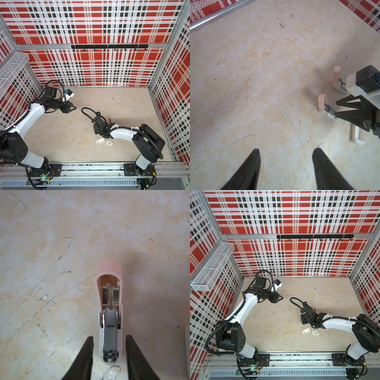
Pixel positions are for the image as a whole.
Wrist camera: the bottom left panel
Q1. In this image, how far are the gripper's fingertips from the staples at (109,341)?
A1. 27mm.

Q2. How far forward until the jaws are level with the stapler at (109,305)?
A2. 30mm.

